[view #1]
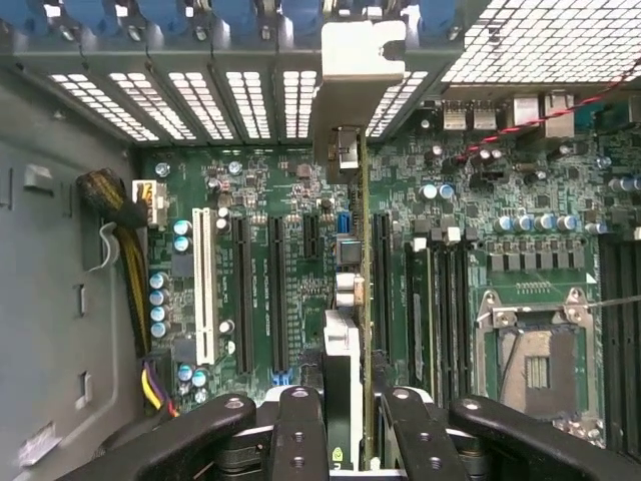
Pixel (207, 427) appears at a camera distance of 9.0 centimetres.
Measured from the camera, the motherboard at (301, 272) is 23.3 centimetres away.
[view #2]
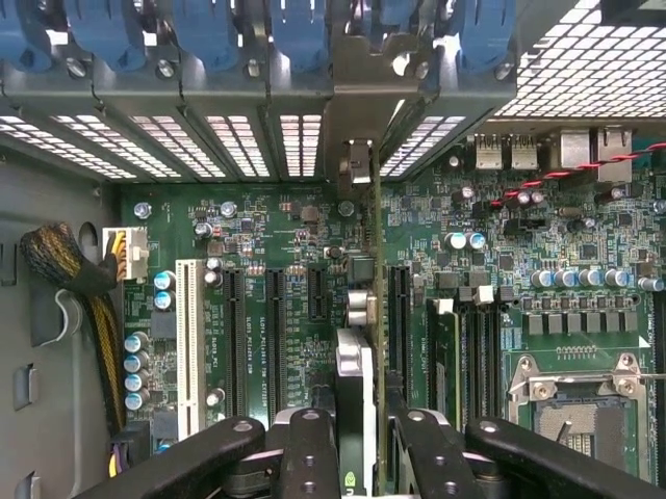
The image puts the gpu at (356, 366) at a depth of 13.2 centimetres.
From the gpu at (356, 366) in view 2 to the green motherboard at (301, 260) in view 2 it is 8.5 centimetres.
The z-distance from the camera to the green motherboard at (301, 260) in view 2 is 20.6 centimetres.
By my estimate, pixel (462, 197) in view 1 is 24.1 centimetres from the camera.
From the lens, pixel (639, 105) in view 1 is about 22.5 centimetres away.
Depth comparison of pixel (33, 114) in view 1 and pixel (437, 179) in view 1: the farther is pixel (437, 179) in view 1.
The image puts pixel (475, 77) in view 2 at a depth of 10.1 centimetres.
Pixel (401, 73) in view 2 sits 10.0 centimetres from the camera.
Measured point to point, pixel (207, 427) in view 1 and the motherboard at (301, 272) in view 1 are 14.7 centimetres apart.
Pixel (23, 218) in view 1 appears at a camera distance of 13.4 centimetres.
